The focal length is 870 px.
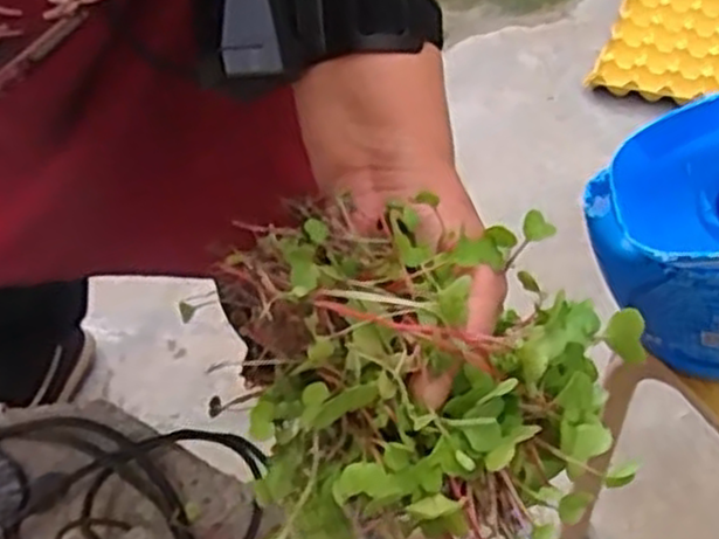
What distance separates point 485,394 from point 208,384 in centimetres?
87.8

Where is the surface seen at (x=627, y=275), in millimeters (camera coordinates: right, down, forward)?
(143, 4, 452)

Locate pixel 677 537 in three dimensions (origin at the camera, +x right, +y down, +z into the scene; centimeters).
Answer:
(32.6, 27.5, 87.2)

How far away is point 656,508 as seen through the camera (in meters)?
0.892

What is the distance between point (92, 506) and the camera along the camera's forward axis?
71.4 centimetres

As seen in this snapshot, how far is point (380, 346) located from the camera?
315 mm

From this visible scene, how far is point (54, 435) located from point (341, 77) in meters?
0.515

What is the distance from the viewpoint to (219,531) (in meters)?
0.687

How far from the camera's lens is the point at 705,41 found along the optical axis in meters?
1.243

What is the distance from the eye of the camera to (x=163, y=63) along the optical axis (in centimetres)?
51.1

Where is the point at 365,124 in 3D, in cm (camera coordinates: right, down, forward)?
(0.4, -5.9, 35.8)

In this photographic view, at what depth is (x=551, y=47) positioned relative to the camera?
136.5 centimetres

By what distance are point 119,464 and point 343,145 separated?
0.433 meters

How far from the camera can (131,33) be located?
1.664ft

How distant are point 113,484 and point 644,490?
0.513 meters

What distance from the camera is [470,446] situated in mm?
316
